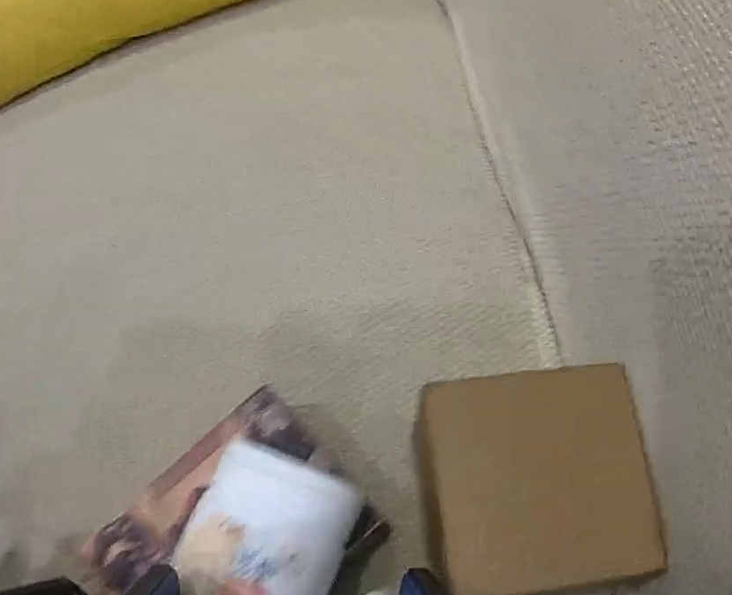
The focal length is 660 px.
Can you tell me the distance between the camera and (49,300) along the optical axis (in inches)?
11.25

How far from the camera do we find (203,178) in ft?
0.973

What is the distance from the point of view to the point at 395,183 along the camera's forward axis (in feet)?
0.901

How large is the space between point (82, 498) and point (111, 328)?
0.074 m

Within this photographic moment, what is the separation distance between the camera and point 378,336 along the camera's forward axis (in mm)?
241

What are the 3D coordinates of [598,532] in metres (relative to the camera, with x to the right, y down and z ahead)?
(0.062, 0.059, 0.160)

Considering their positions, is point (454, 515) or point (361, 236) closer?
point (454, 515)

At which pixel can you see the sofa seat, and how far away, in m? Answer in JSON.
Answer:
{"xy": [215, 227], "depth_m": 0.281}

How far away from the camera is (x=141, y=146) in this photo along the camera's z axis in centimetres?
31.8

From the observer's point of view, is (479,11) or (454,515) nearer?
(454,515)

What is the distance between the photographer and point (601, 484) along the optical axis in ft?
0.545

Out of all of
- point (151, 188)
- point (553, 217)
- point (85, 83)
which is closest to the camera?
point (553, 217)

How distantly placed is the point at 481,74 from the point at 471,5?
0.033m

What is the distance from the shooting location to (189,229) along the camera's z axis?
0.284 meters

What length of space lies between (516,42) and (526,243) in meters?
0.076

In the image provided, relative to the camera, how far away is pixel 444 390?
0.613 feet

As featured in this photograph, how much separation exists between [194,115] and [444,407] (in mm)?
211

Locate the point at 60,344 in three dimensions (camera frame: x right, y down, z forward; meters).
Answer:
(-0.134, 0.017, 0.272)
